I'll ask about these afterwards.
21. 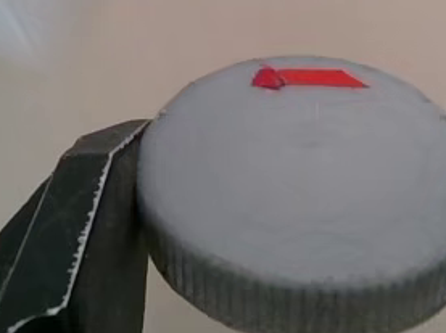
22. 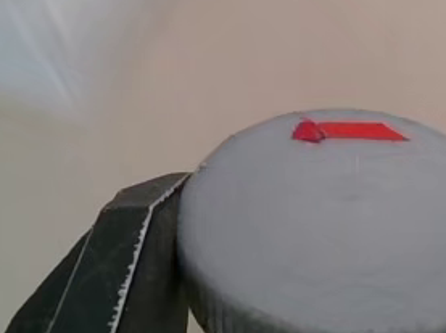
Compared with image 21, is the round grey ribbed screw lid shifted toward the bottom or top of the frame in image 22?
bottom

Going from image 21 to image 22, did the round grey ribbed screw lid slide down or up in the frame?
down

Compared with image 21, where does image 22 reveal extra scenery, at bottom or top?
top

